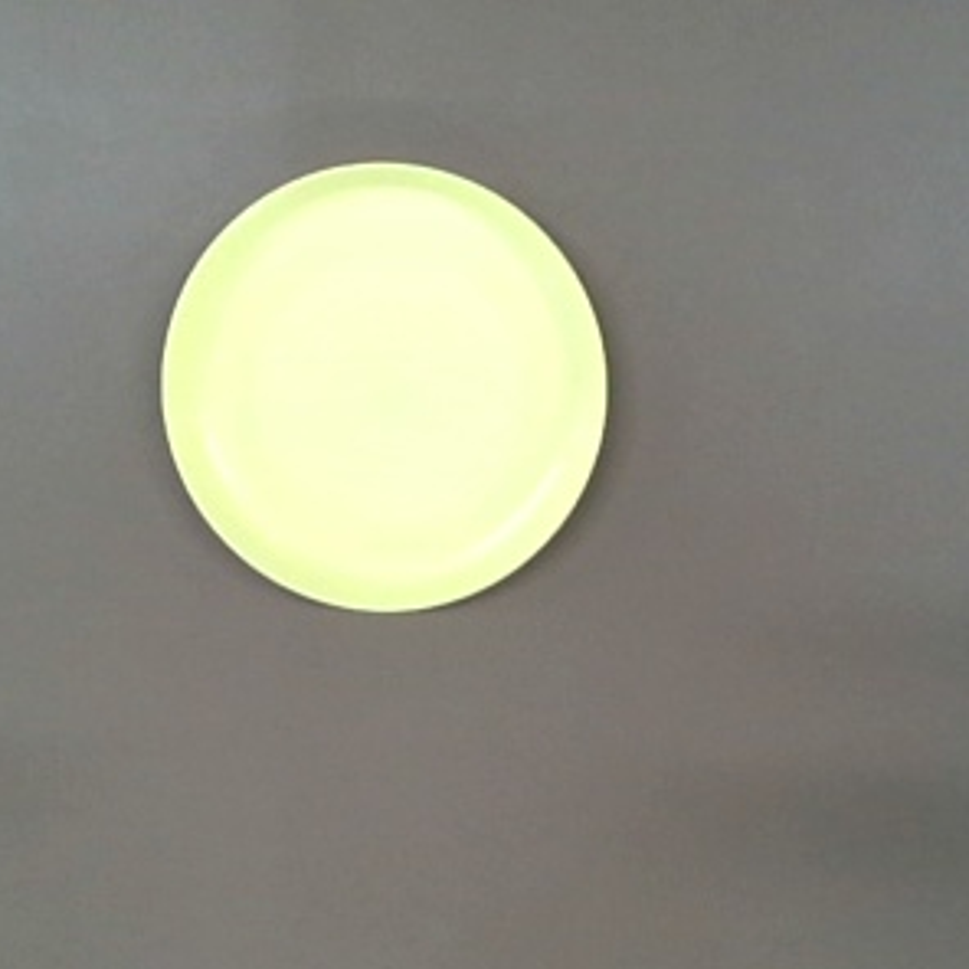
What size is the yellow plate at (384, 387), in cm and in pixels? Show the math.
Real size ≈ 18.8 cm
Opposite edges: (386, 165), (386, 613)
Size in the image = 613 - 165 = 448 px
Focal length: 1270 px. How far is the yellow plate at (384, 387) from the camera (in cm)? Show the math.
Distance from the camera = focal length * real size / size in the image = 1270 * 18.8 / 448 = 53.3 cm
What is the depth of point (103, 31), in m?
0.52
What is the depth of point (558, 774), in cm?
57.6
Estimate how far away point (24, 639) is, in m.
0.58
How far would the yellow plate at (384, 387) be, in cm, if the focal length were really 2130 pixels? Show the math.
Distance from the camera = focal length * real size / size in the image = 2130 * 18.8 / 448 = 89.4 cm
